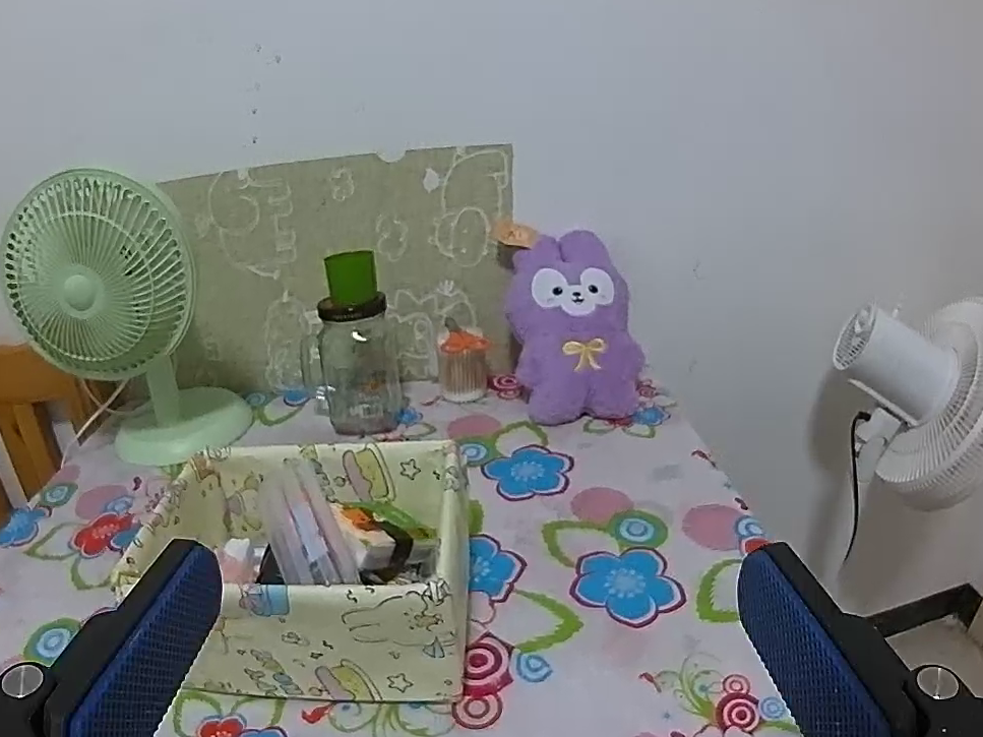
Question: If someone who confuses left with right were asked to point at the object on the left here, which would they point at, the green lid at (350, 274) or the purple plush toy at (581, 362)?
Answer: the purple plush toy

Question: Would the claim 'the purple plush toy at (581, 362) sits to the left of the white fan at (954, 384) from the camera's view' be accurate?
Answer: yes

